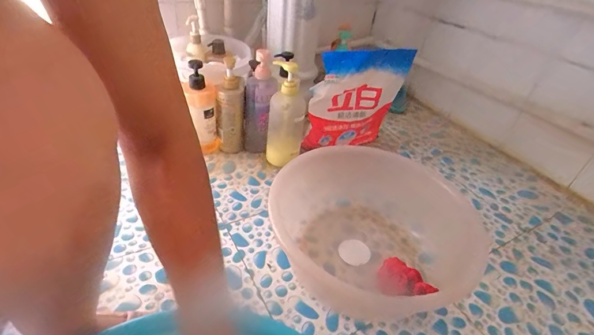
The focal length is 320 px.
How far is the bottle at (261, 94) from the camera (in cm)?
82.1
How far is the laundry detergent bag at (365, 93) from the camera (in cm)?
83.8
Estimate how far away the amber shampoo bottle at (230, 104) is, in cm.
80.7
